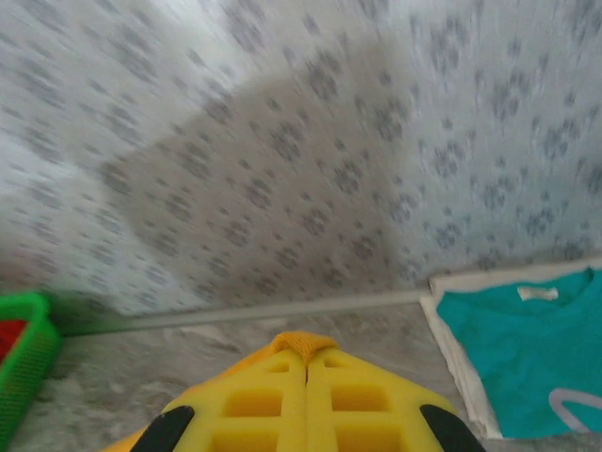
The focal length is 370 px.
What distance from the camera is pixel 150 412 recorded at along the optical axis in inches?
21.69

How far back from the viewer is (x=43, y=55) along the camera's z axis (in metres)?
0.360

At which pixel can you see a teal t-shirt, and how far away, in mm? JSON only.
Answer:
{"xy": [527, 358], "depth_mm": 424}

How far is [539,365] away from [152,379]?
54.9 centimetres

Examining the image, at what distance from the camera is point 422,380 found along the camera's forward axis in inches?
18.83

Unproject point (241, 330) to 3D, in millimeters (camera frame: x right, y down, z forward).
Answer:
(-101, 173, 609)

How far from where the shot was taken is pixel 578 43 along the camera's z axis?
0.326m

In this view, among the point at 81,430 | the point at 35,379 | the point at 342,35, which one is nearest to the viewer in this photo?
the point at 342,35

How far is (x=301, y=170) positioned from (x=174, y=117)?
15.5cm

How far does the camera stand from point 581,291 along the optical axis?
0.454 metres

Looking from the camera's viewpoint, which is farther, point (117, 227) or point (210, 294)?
point (210, 294)

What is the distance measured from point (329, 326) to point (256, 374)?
0.514m

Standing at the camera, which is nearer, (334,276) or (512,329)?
(512,329)

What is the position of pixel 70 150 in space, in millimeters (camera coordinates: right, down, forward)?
(-281, -92, 440)

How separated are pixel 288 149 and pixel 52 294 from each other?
21.85 inches

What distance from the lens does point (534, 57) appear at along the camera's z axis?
1.103ft

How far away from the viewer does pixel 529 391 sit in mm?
405

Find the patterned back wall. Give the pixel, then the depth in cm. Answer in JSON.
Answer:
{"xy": [282, 141], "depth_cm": 41.6}

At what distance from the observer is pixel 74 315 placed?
0.725 metres
